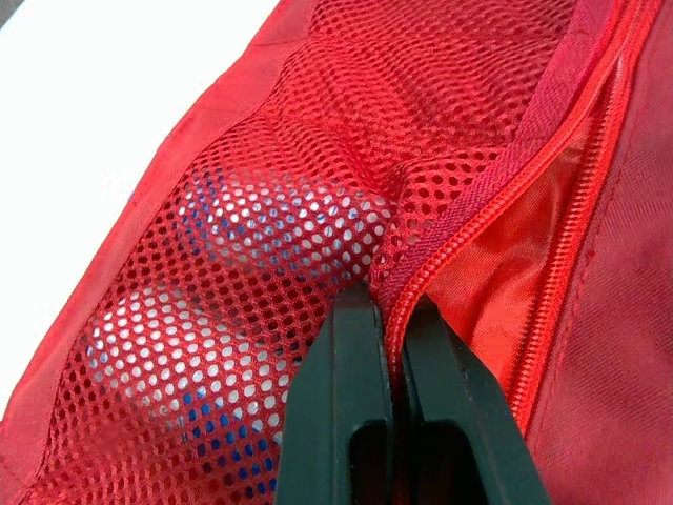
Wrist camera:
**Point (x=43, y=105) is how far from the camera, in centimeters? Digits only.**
22.7

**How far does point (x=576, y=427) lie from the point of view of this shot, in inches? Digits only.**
3.3

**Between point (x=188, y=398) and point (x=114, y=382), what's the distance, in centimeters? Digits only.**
2.2

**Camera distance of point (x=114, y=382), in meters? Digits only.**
0.102

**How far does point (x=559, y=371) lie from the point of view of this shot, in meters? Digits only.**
0.087

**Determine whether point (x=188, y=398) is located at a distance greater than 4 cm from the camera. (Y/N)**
Y

